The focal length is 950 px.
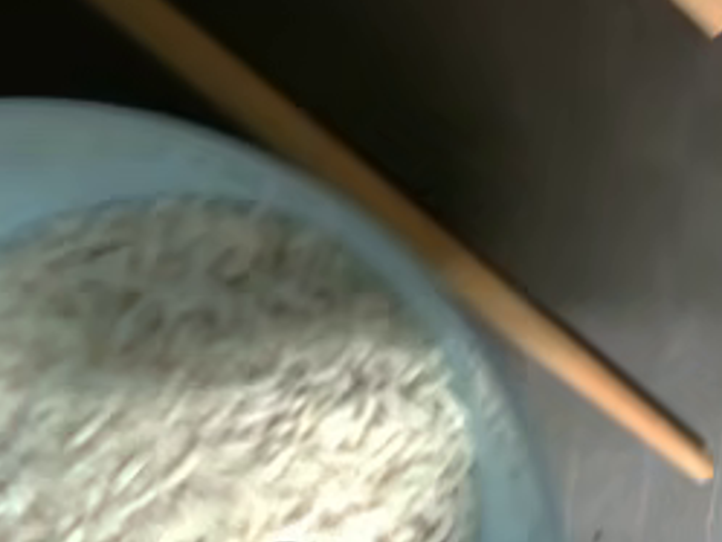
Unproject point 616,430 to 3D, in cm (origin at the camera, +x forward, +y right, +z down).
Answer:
(15.2, 4.2, 2.7)

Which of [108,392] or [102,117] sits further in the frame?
[108,392]

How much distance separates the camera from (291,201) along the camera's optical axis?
0.441 ft

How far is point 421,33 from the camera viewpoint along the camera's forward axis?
14.6 centimetres

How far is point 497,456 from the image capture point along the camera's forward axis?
0.443 feet

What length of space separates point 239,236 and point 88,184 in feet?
0.068

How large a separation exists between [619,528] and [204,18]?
0.107 m

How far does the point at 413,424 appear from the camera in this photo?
14.2cm

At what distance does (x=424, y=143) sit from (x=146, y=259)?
0.045 metres

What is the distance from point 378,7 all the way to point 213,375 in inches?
2.39

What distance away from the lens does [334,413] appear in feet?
0.469

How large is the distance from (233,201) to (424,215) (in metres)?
0.030

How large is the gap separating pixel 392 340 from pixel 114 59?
61 mm

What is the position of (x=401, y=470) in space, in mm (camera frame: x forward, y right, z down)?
(143, 7, 30)

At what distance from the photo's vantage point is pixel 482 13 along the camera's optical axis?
14.4 centimetres

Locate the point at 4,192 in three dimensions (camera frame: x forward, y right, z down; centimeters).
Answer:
(13.3, -4.6, -1.0)

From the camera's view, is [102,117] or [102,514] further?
[102,514]

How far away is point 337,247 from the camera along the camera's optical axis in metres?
0.141

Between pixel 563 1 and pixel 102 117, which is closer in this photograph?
pixel 102 117

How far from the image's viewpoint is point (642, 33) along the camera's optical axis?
141mm

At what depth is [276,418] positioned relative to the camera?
144 millimetres
